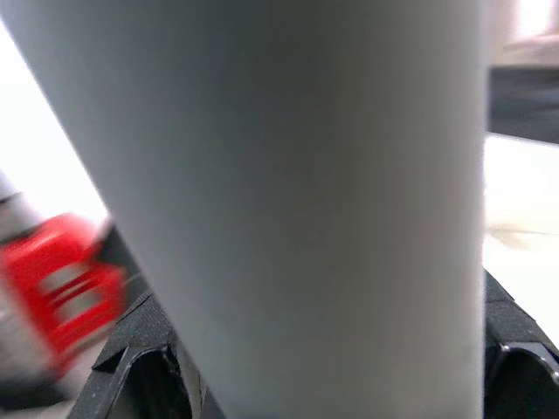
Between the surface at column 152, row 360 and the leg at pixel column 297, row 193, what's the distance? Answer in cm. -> 4.4 cm
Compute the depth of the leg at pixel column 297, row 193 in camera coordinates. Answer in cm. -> 4.1 cm
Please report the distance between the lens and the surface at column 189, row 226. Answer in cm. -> 4.6 cm
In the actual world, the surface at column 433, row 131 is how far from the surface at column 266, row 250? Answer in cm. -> 2.5 cm
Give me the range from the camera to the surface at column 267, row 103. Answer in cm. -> 3.7 cm
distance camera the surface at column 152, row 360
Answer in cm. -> 6.3 cm
